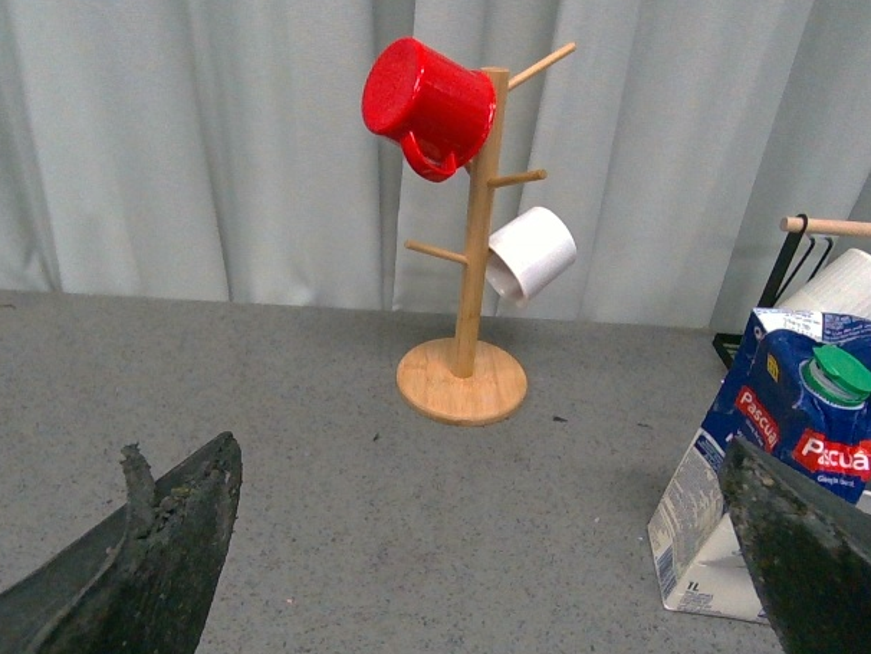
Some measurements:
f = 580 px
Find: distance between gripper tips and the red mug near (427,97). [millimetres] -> 325
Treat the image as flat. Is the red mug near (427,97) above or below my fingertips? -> above
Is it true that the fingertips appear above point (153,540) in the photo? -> yes
